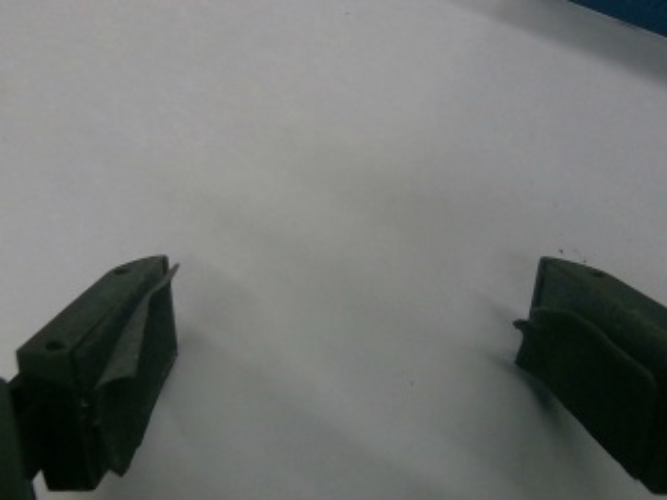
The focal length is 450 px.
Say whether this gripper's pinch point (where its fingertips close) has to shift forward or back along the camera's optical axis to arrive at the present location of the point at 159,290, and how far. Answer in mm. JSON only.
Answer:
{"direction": "back", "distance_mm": 30}

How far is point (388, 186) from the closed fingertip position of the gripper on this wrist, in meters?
0.032

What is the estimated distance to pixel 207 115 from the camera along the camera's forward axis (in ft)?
0.461

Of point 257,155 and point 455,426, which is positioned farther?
point 257,155

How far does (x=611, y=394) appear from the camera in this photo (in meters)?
0.073

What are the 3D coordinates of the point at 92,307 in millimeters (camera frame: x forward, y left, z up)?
(70, 38, -9)

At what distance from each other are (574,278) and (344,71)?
0.331 feet

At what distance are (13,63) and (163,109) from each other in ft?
0.199

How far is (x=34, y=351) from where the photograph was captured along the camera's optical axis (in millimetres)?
59

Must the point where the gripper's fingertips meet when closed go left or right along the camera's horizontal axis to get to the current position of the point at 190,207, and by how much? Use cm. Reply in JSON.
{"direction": "left", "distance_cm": 4.3}

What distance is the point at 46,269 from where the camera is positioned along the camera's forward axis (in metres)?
0.117

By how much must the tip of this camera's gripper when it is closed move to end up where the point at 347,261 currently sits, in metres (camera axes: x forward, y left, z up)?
(0.007, -0.001, 0.004)

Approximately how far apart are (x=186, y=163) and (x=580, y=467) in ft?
0.412

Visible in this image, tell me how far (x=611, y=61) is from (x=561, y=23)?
0.91 inches

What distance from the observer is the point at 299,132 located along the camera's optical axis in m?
0.138

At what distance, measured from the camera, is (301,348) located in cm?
10.8

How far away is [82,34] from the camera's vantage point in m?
0.157

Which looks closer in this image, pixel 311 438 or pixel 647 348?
pixel 647 348

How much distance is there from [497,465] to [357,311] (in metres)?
0.045

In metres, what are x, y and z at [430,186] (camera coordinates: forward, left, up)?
(0.129, -0.027, 0.018)

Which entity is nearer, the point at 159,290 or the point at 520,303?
the point at 159,290

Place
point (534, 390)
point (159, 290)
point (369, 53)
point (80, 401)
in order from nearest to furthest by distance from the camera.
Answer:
point (80, 401), point (159, 290), point (534, 390), point (369, 53)

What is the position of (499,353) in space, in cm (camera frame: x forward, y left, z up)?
(10.9, -3.9, -2.4)

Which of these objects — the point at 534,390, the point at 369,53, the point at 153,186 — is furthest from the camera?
the point at 369,53

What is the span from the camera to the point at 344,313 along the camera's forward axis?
11.2cm

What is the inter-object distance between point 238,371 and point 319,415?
2.1 cm

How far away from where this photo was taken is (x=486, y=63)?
15.4cm
